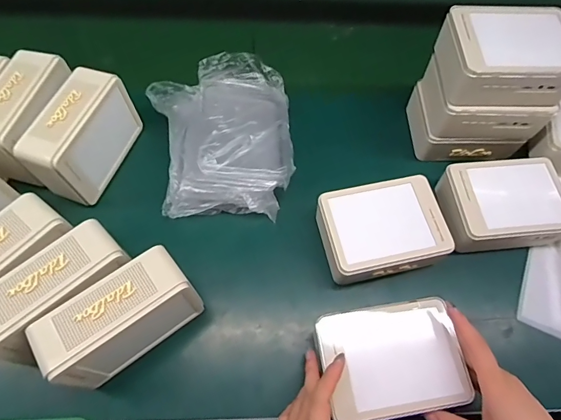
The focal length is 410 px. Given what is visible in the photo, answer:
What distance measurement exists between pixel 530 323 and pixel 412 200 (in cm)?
20.0

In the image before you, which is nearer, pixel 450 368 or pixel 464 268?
pixel 450 368

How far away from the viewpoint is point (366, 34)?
0.693 m

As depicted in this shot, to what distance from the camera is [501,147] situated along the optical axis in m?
0.527

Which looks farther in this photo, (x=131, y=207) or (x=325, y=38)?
(x=325, y=38)

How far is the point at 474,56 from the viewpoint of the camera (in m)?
0.429

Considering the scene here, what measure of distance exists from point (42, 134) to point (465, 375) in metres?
0.510

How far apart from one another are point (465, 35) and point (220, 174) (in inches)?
12.53

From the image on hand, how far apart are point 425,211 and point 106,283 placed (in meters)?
0.352

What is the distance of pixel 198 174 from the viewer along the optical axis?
481 millimetres

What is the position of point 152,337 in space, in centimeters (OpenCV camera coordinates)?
(-14.0, 14.0, 45.4)

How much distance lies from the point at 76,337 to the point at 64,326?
1.5cm

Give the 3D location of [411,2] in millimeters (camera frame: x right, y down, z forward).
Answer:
(266, -422, 804)

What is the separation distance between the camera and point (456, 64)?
0.440 metres

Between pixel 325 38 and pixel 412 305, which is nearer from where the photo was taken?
pixel 412 305

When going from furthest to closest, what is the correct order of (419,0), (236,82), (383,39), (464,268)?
(419,0)
(383,39)
(236,82)
(464,268)

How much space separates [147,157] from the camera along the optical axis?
0.558 metres

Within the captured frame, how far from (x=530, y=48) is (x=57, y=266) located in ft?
1.873

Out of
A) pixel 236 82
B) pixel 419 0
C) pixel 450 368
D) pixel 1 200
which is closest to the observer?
pixel 450 368

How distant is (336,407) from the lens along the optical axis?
385 millimetres

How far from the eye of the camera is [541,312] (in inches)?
18.76

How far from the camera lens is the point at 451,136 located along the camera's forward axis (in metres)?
0.504

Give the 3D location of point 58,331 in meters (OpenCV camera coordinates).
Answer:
(-0.194, 0.106, 0.365)
